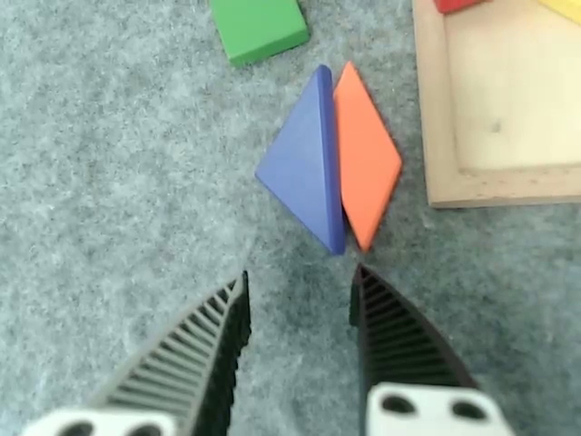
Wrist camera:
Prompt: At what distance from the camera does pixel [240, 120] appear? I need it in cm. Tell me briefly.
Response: In camera coordinates, pixel [240, 120] has a depth of 16.6 centimetres.

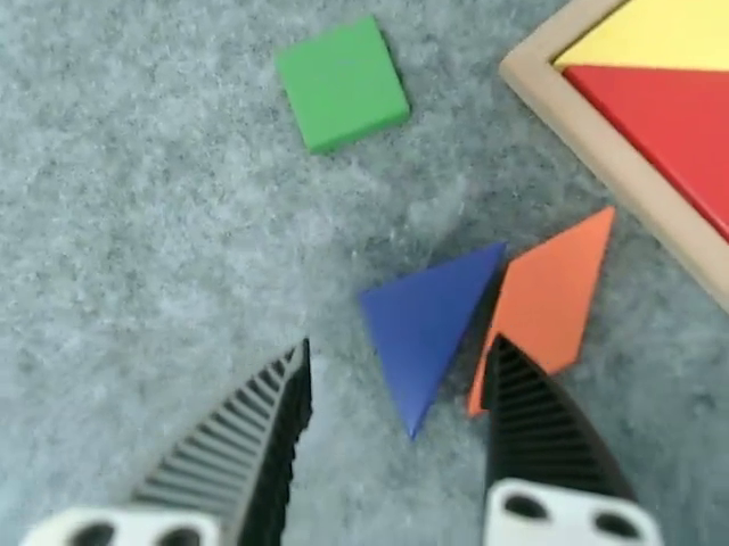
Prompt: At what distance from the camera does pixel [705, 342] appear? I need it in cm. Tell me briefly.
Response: In camera coordinates, pixel [705, 342] has a depth of 15.5 centimetres.

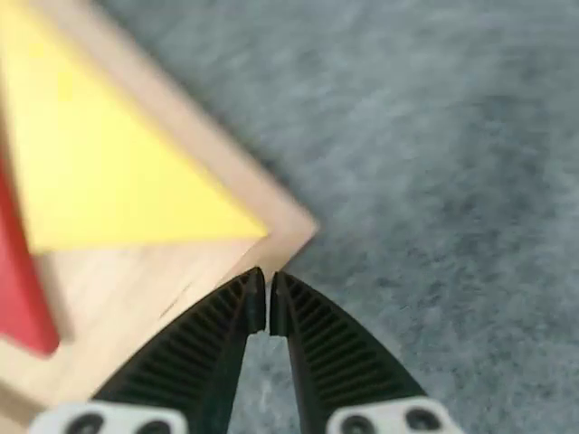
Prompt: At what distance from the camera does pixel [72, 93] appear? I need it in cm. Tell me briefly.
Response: In camera coordinates, pixel [72, 93] has a depth of 12.7 centimetres.

